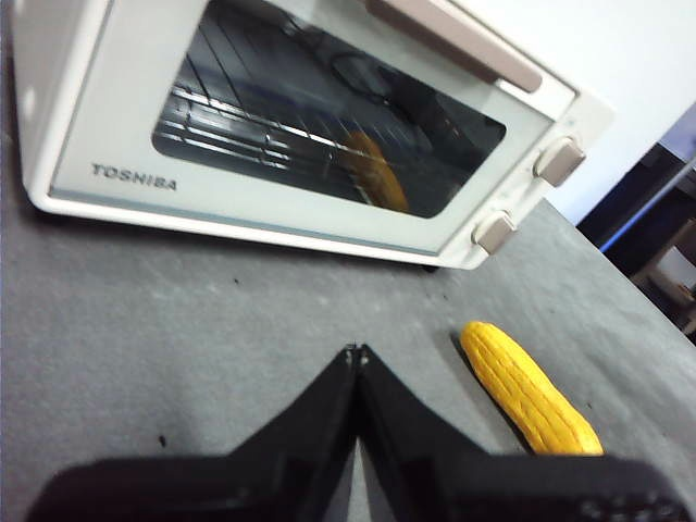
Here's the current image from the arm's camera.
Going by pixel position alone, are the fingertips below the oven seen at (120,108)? Yes.
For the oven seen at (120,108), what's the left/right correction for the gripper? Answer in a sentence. To line the gripper up with the oven seen at (120,108), it needs to move 10.4 centimetres left.
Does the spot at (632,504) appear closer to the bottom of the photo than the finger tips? Yes.
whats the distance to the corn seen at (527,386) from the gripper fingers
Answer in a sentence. The corn seen at (527,386) sits 26.8 centimetres from the gripper's fingertips.
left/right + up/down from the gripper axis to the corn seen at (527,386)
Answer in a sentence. The sideways and vertical offset from the gripper's axis to the corn seen at (527,386) is 12.2 centimetres right and 13.7 centimetres down.
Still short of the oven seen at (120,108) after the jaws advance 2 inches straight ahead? Yes
